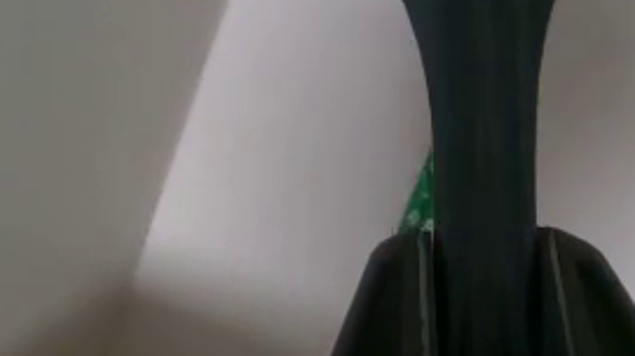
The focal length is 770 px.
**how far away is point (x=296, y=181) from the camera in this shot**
31.3 cm

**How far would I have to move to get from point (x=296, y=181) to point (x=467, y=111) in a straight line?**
18.6 cm

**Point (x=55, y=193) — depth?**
26.1 cm

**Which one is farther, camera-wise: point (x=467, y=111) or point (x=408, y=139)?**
point (x=408, y=139)

